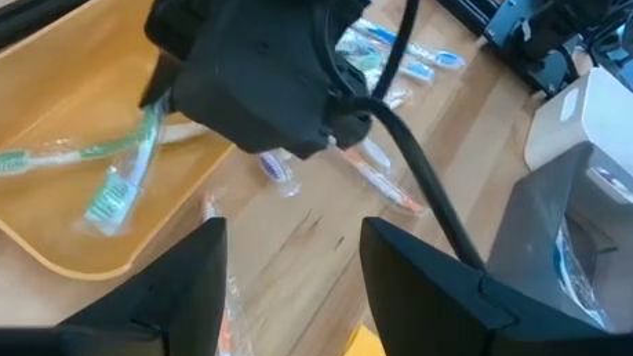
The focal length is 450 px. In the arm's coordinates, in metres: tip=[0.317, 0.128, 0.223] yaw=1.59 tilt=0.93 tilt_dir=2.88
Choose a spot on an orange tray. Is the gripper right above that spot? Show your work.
Orange tray: pixel (57, 90)
Spot straight below the gripper: (157, 344)
Error right in the picture ≈ -0.099 m
Error up in the picture ≈ 0.171 m
Picture right, in the arm's axes = (cos(yaw), sin(yaw)) = (cos(1.59), sin(1.59)) = (-0.019, 1.000)
Picture up, in the arm's axes = (-sin(yaw), cos(yaw)) = (-1.000, -0.019)
Move = error right · picture right + error up · picture up = -0.099 · (-0.019, 1.000) + 0.171 · (-1.000, -0.019) = (-0.169, -0.102) m
Target = tip + move = (0.317, 0.128) + (-0.169, -0.102) = (0.148, 0.026) m
Distance to move = √((-0.169)² + (-0.102)²) = 0.197 m
Lined up (within 0.02 m)? 0.197 ≥ 0.02, so no
